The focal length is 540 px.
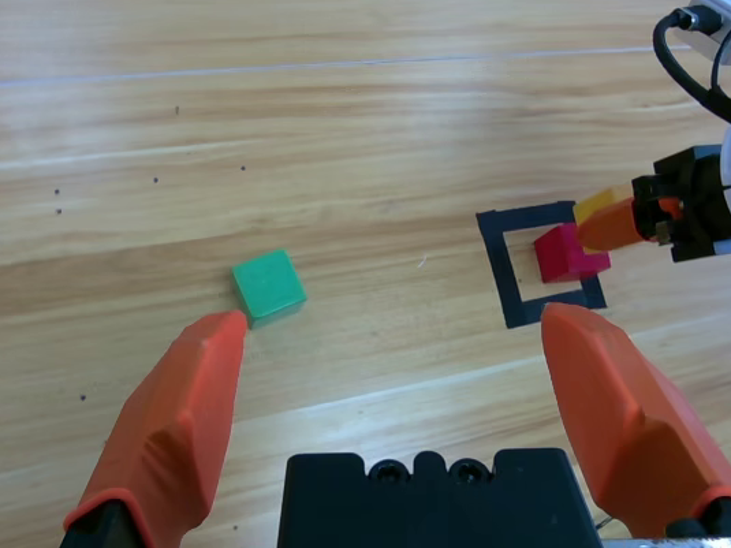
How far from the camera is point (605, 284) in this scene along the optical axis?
18.94 inches

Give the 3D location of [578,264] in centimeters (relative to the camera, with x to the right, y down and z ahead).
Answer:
(17.0, -0.7, 43.0)

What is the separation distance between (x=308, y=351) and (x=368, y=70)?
257 millimetres

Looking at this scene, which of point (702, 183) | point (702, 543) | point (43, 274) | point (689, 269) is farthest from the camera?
point (689, 269)

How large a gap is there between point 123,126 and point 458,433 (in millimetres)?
353

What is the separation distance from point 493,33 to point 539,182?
6.20 inches

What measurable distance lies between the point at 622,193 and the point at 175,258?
0.32m

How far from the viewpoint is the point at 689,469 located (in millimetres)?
86

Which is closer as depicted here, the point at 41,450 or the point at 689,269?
the point at 41,450

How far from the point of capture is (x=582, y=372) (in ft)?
0.38

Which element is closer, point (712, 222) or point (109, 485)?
point (109, 485)

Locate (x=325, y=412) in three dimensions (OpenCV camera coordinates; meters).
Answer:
(-0.029, 0.102, 0.393)

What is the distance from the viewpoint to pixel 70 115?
0.41 metres

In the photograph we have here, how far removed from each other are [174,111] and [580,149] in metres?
0.37

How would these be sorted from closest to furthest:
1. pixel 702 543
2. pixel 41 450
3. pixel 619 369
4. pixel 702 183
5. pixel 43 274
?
1. pixel 702 543
2. pixel 619 369
3. pixel 702 183
4. pixel 41 450
5. pixel 43 274

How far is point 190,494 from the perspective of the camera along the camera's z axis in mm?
97

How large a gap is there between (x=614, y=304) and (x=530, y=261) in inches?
3.39

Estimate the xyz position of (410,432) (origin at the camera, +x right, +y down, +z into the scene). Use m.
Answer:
(0.034, 0.120, 0.403)

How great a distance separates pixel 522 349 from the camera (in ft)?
1.46

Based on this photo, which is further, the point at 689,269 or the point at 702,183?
the point at 689,269

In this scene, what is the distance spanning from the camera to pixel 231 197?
1.386ft

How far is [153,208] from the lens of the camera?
1.330ft

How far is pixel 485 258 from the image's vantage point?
460 millimetres
